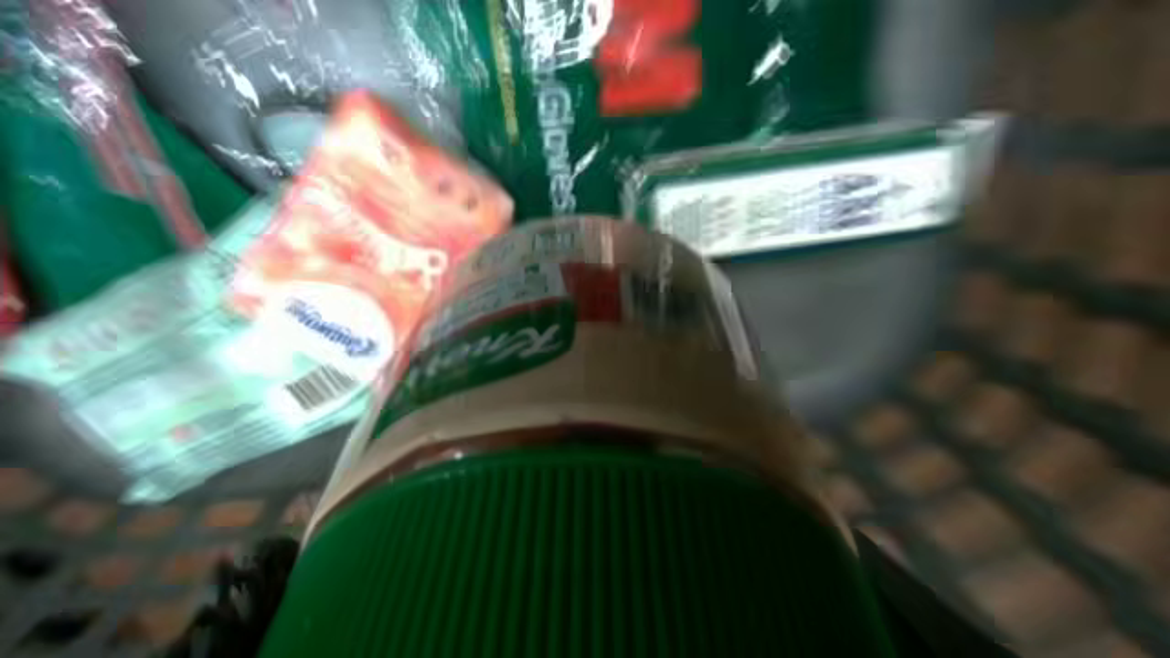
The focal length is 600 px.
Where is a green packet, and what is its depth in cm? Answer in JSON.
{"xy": [189, 393], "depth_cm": 20.1}
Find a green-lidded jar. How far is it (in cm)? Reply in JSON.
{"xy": [571, 512], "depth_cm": 5.6}
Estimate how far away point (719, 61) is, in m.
0.171
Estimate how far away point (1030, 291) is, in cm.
15.6
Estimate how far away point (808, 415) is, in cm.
20.6
